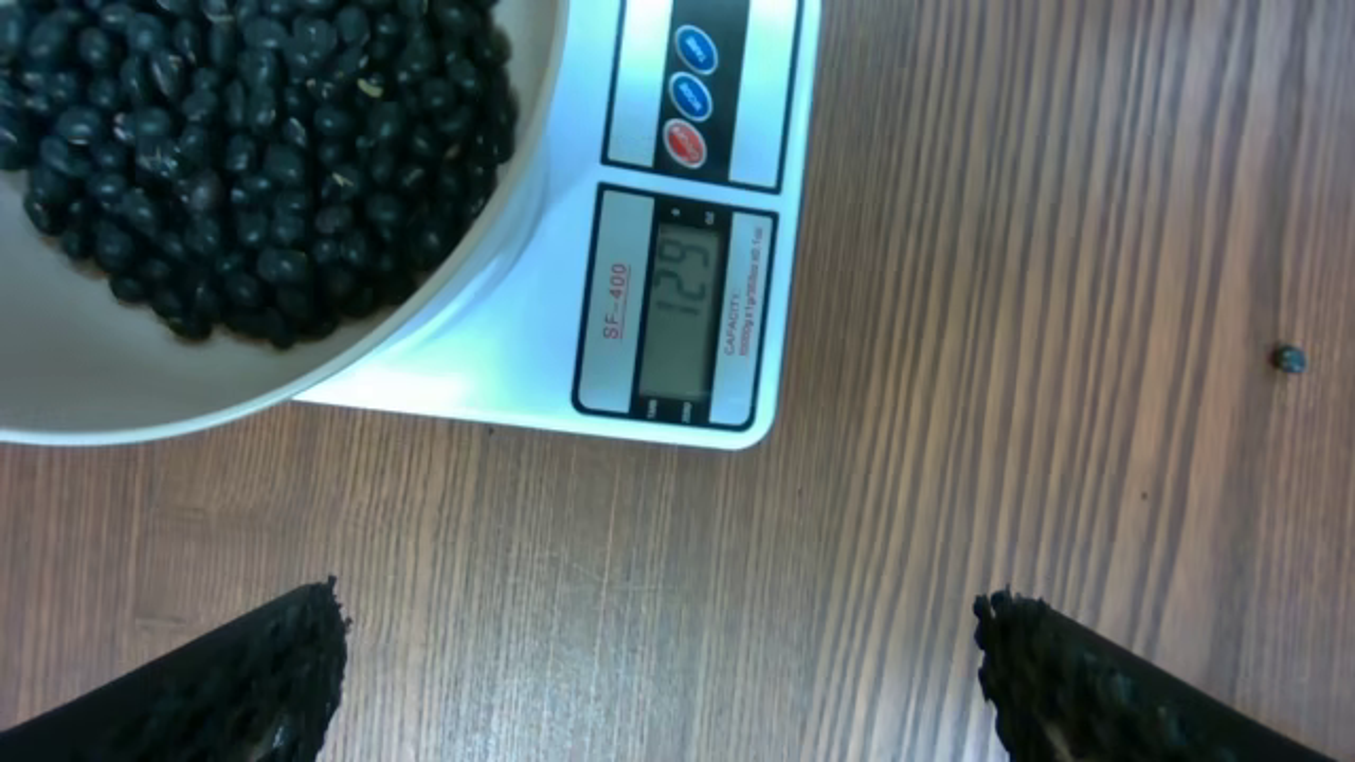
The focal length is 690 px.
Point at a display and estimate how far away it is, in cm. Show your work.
Location: (689, 263)
Edge pixels: (673, 399), (691, 227)
Size in the image = √((691 - 673)² + (399 - 227)²) = 173 px
True size ≈ 5.2 cm
Depth = focal length × true size / size in the image = 690 × 5.2 / 173 = 20.7 cm
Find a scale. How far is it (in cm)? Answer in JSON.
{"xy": [615, 339], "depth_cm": 20.2}
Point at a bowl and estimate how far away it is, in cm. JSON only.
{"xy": [106, 384], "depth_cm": 14.3}
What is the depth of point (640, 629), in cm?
22.2
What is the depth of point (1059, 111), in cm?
22.8
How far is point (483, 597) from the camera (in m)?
0.22
